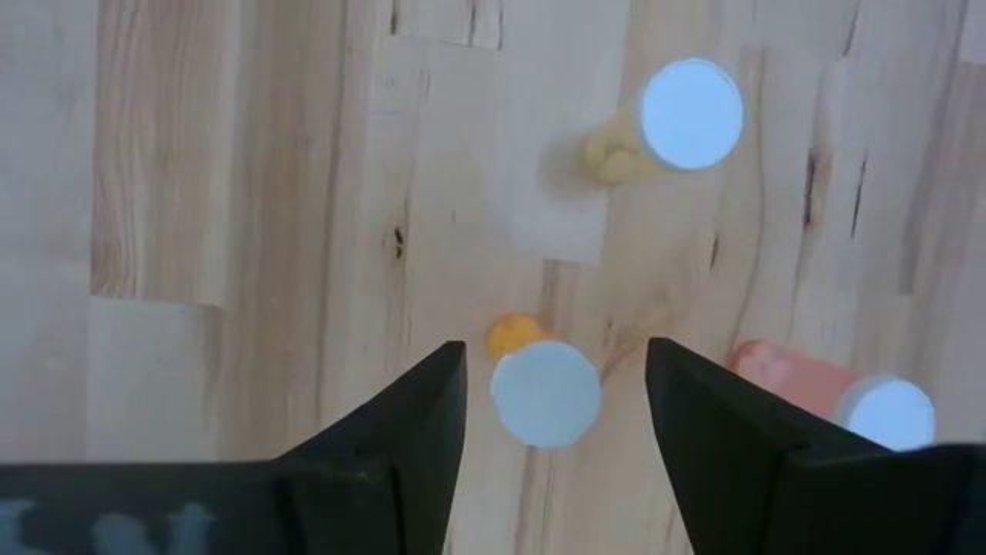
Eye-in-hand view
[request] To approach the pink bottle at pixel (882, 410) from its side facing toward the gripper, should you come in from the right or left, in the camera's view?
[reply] left
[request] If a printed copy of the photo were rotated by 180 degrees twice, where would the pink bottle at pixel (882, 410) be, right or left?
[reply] right
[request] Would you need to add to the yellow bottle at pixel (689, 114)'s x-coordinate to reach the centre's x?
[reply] no
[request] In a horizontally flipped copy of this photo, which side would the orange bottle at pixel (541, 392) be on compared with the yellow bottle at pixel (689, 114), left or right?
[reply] right
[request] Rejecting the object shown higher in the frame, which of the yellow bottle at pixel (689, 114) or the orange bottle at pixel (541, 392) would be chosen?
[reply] the orange bottle
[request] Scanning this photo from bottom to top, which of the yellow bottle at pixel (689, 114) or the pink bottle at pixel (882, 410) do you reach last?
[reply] the yellow bottle
